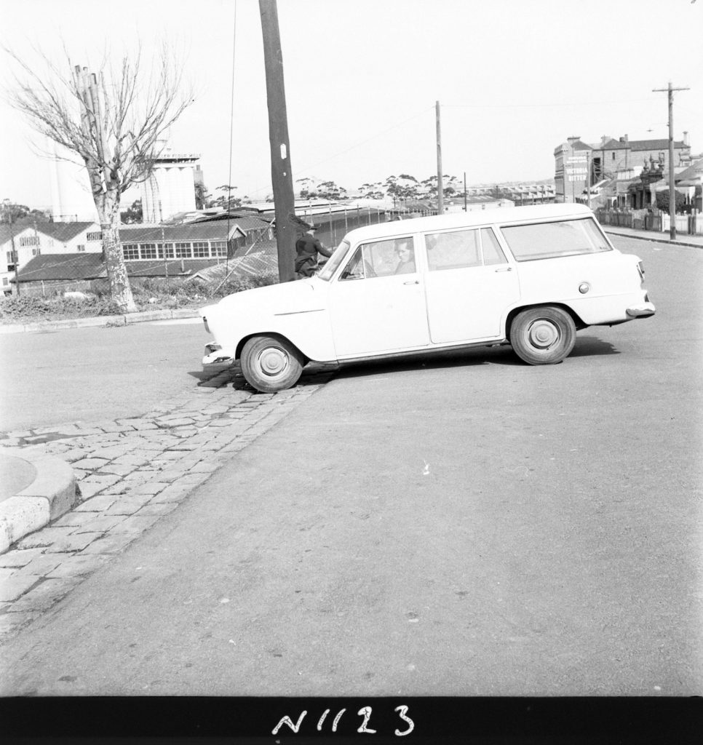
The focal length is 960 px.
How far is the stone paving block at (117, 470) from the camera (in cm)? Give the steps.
Edges: (98, 469), (132, 472)
Physical size ≈ 24.9 cm
Size in pixels = sqrt((132 - 98)^2 + (472 - 469)^2) = 34 px
Depth = focal length * physical size / size in pixels = 960 * 24.9 / 34 = 703.1 cm
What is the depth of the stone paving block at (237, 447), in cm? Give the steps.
Edges: (218, 452), (252, 442)
Physical size ≈ 27.1 cm
Size in pixels = sqrt((252 - 218)^2 + (452 - 442)^2) = 35 px
Depth = focal length * physical size / size in pixels = 960 * 27.1 / 35 = 743.3 cm
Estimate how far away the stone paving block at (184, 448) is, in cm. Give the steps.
Edges: (168, 449), (197, 443)
Physical size ≈ 23.1 cm
Size in pixels = sqrt((197 - 168)^2 + (449 - 443)^2) = 30 px
Depth = focal length * physical size / size in pixels = 960 * 23.1 / 30 = 739.2 cm
